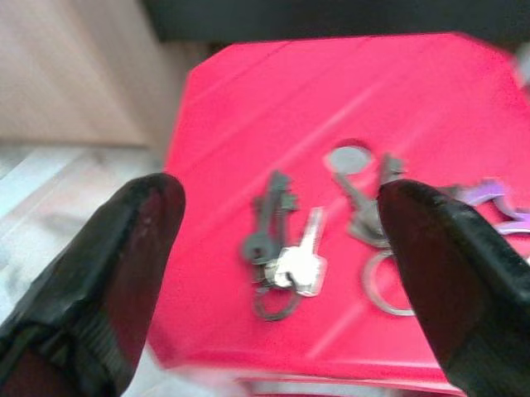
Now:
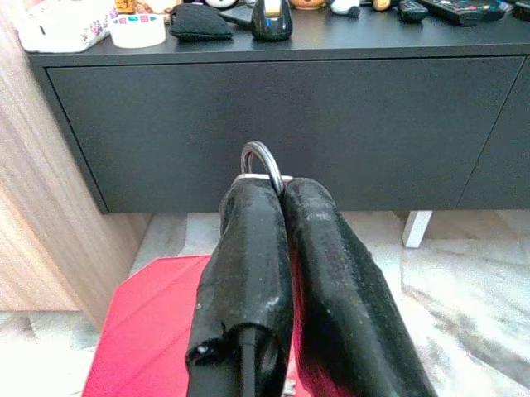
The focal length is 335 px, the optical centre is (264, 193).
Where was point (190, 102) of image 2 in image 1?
out of view
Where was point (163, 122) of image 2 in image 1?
out of view
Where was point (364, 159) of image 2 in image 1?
out of view
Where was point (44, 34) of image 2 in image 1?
out of view
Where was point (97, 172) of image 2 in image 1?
out of view
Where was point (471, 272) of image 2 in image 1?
out of view
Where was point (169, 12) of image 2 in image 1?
out of view
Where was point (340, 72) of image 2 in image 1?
out of view
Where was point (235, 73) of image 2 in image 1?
out of view
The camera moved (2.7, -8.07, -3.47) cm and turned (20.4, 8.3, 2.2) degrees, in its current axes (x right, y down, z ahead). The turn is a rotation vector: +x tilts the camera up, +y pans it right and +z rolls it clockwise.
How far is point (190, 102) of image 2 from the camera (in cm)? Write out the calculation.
In image 1: out of view, so can't triangulate
Depth ≈ 57.4 cm
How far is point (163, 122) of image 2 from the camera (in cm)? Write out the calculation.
In image 1: out of view, so can't triangulate
Depth ≈ 59.8 cm
